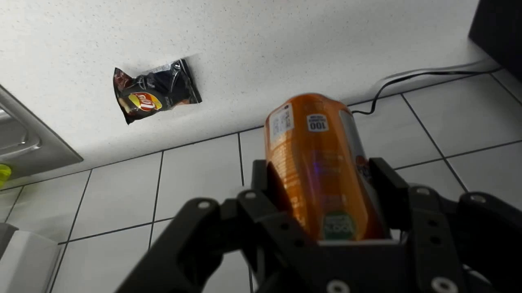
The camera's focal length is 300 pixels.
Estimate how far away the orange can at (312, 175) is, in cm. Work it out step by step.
True size ≈ 4.7 cm
Endpoints: (273, 187), (366, 159)
Size in the image = √((366 - 273)² + (187 - 159)²) = 97 px
Distance = focal length × true size / size in the image = 300 × 4.7 / 97 = 14.5 cm
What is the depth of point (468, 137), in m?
0.597
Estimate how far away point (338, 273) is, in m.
0.075
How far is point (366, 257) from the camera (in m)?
0.092
